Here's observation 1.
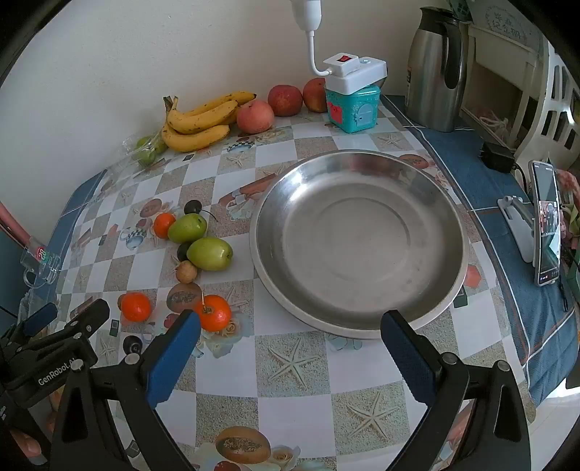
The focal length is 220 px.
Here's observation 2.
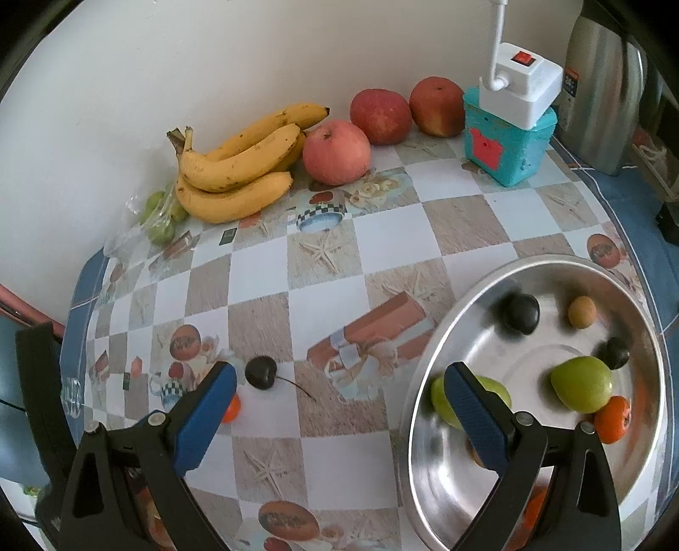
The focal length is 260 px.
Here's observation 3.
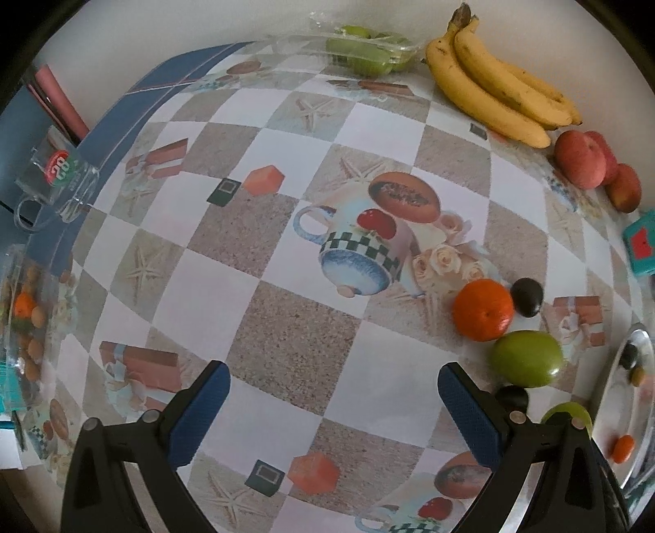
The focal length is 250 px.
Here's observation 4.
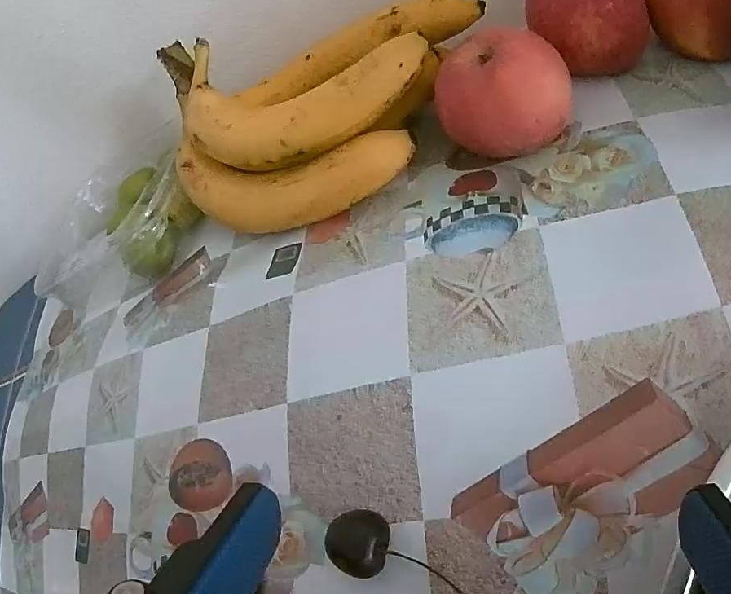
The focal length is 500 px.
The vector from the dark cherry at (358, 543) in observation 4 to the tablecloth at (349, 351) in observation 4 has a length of 9.2 cm.
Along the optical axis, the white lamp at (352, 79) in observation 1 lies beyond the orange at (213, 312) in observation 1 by 5.6 cm.
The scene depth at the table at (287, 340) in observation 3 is 14.2 cm.
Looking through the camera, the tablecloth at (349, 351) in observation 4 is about 23.6 cm away.
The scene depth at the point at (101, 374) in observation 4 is 34.6 cm.
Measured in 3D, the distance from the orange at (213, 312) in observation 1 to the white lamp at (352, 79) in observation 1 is 35.3 cm.
